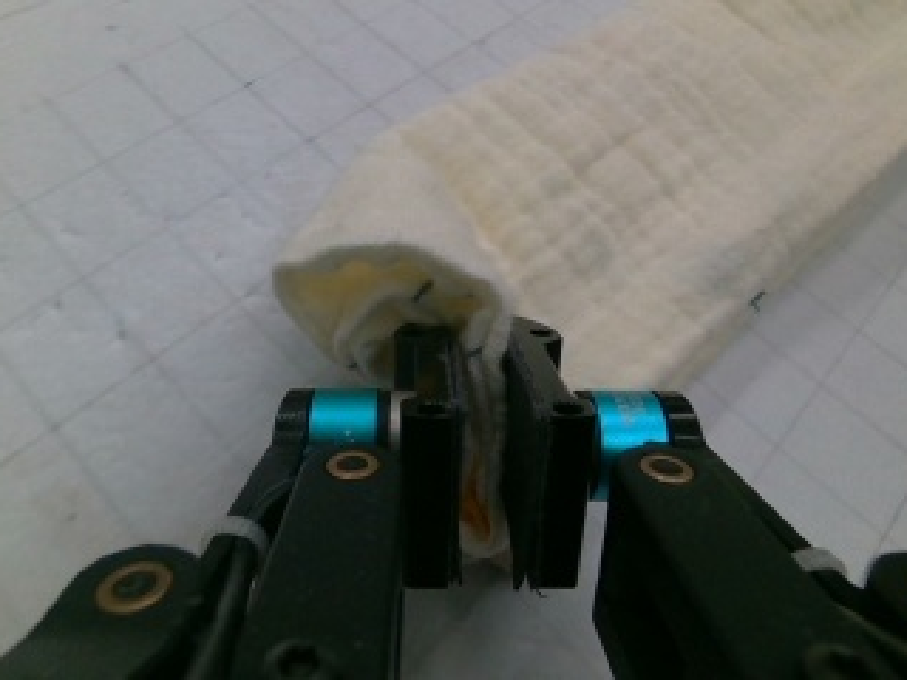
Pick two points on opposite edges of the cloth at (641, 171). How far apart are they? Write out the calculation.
Real span: about 8.0 cm
Endpoints: (537, 57), (755, 296)
Apparent span = sqrt((755 - 537)^2 + (296 - 57)^2) = 323 px
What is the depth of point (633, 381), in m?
0.10
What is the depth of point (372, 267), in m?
0.09
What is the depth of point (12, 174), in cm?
13.2
